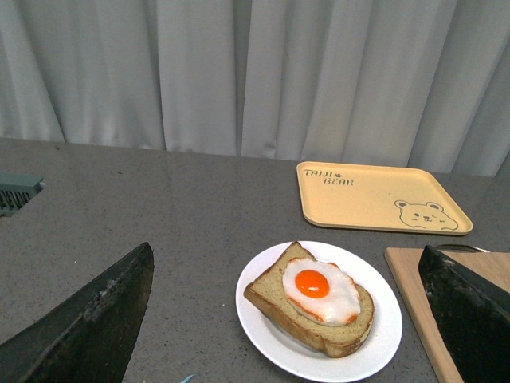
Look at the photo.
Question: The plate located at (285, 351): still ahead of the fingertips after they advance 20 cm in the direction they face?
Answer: no

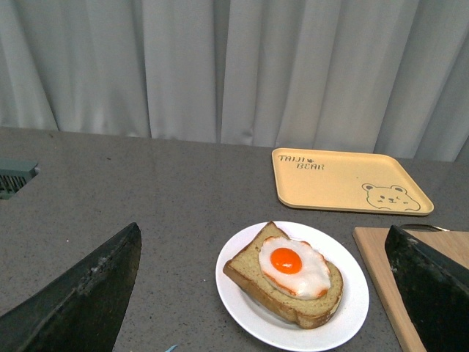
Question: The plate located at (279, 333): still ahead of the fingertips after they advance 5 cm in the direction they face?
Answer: yes

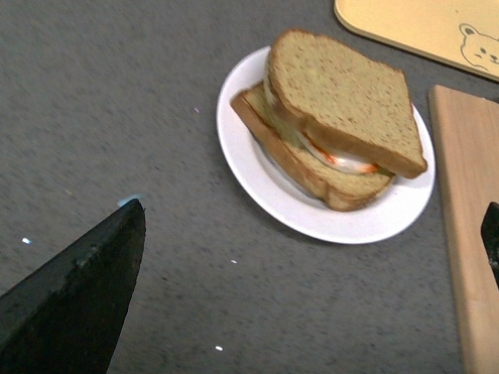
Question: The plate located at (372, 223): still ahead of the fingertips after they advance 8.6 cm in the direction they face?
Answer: yes

